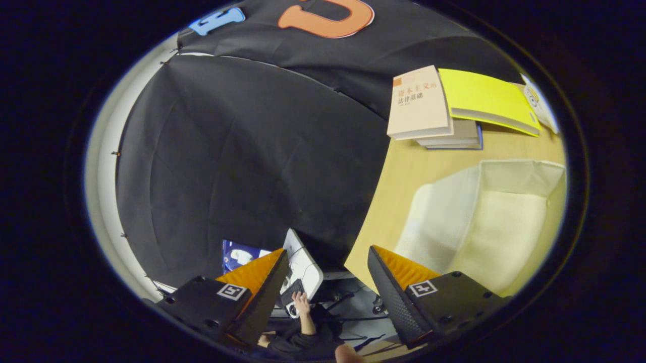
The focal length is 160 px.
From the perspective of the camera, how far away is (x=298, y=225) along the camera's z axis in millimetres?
867

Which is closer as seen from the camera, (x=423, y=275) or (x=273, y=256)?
(x=423, y=275)

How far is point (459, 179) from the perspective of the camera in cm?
29.1

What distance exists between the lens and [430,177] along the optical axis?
362 mm

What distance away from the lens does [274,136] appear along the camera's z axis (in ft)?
2.200

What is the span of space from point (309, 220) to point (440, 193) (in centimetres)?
69.9

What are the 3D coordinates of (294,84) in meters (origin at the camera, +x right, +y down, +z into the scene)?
(-0.150, -0.519, 0.587)

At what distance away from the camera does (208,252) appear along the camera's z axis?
0.638 meters

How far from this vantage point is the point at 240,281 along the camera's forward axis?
76 mm

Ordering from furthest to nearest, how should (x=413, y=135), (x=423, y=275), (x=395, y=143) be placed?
(x=395, y=143), (x=413, y=135), (x=423, y=275)

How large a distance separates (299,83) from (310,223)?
2.730 ft

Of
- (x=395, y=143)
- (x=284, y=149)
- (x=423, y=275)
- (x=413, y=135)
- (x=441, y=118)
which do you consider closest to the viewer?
(x=423, y=275)

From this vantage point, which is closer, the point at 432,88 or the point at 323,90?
the point at 432,88

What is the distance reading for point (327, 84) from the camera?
62.3cm

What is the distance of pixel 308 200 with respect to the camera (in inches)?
33.12

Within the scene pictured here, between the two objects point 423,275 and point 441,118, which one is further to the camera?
point 441,118

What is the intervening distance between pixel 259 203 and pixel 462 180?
80.4 cm

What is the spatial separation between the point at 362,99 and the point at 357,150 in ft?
1.038

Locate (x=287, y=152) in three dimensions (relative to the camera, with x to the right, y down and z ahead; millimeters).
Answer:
(-186, -173, 722)

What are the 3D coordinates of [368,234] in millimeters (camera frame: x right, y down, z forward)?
(124, 174, 467)

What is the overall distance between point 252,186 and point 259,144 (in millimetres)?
225

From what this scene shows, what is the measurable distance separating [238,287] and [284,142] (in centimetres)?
71.3

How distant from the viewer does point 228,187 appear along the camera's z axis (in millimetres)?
650
